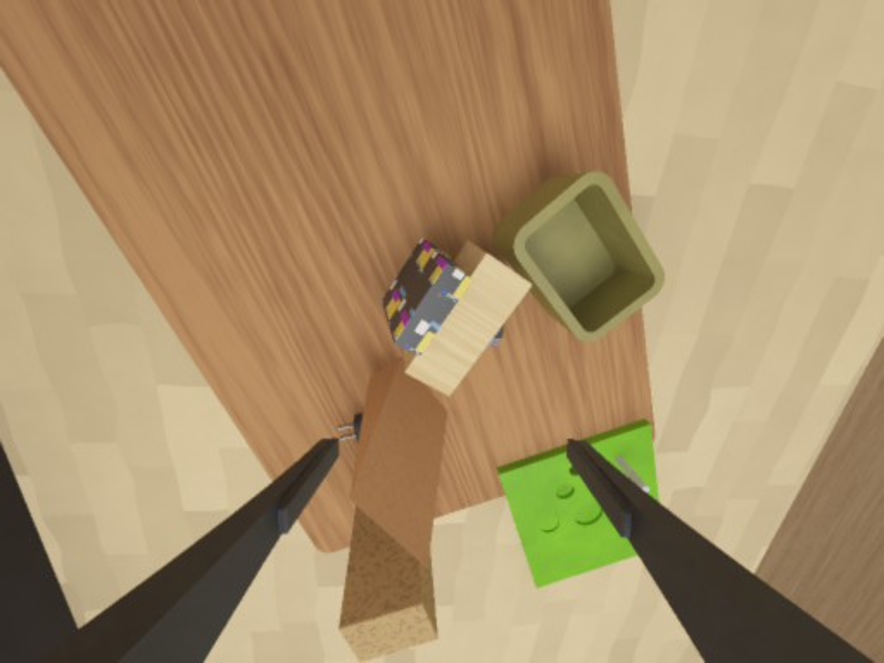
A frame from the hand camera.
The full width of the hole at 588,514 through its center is 4 centimetres.
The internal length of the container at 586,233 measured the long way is 10 centimetres.
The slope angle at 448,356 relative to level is 0°.
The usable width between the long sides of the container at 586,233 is 7 centimetres.
